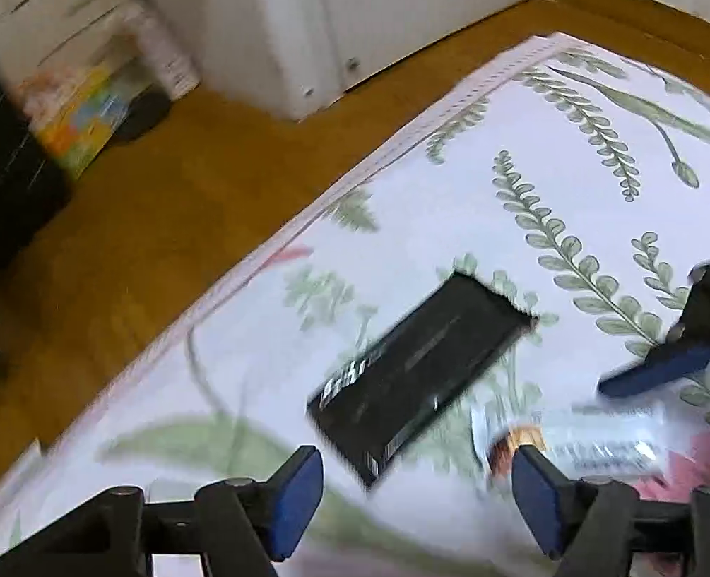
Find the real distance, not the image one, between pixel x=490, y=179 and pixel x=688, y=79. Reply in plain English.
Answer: Approximately 1193 mm.
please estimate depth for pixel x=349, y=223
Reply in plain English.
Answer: Estimated at 374 mm.
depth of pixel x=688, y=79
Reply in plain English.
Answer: Roughly 1122 mm from the viewpoint.
